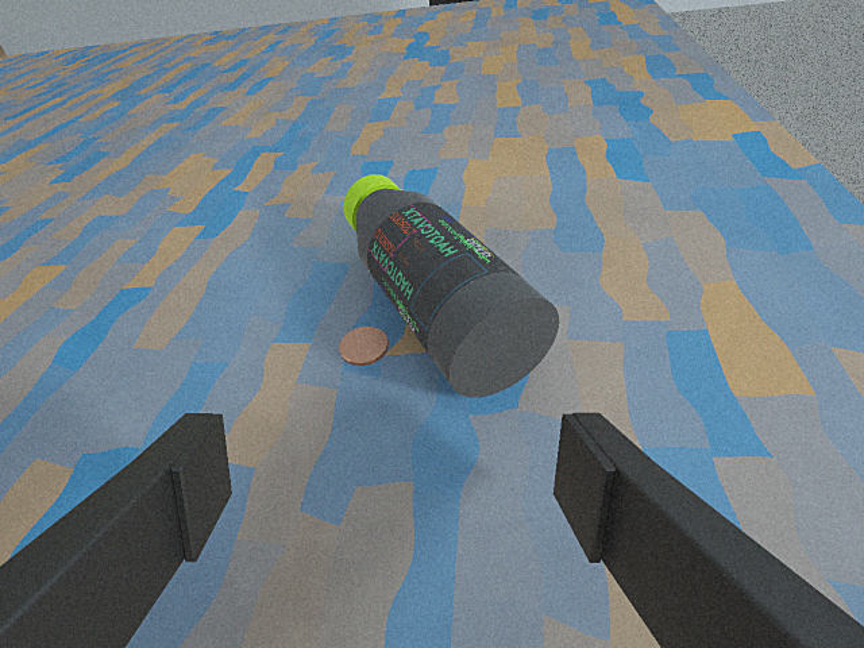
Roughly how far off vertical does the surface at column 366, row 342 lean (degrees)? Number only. 90
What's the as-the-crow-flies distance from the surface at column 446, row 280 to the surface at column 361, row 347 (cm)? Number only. 5
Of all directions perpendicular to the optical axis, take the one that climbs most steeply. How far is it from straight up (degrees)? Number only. 44
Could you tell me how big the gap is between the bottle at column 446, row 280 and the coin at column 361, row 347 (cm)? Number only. 1
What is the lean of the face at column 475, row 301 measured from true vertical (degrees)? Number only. 71
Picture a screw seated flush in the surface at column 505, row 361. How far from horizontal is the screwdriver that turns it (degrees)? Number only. 0
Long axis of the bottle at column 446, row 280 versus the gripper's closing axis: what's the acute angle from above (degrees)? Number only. 66
